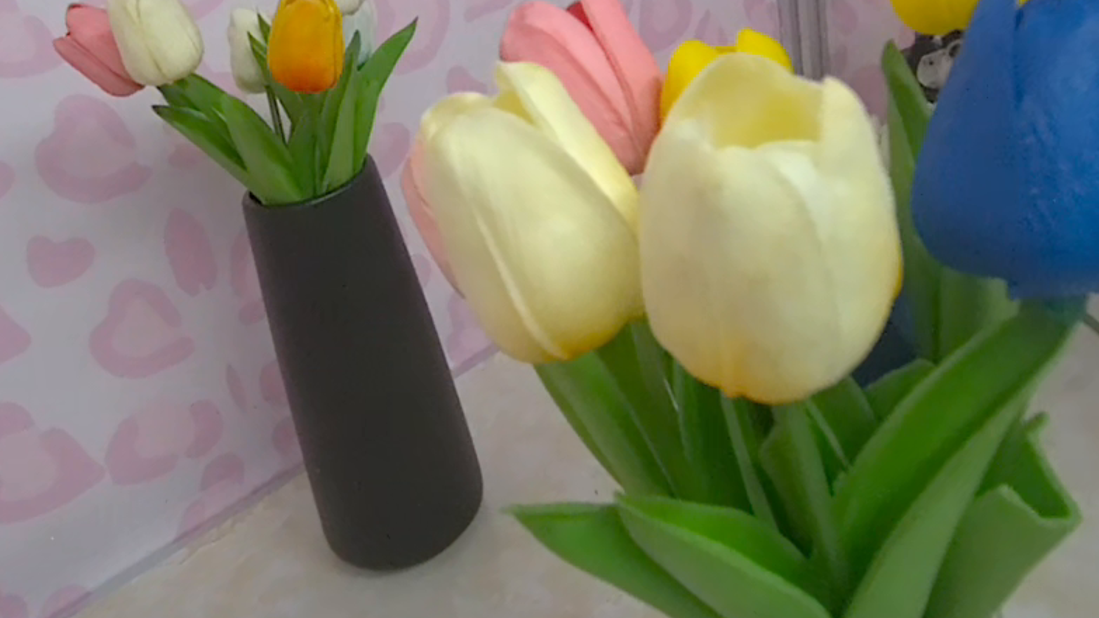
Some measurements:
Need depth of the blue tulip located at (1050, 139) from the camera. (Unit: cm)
13.0

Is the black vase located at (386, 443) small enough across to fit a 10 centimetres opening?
Yes

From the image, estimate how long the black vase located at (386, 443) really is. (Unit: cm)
20.5

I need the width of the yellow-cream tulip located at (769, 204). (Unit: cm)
3.5

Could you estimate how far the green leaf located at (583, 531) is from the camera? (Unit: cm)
15.3

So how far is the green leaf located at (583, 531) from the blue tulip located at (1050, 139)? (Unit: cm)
8.8

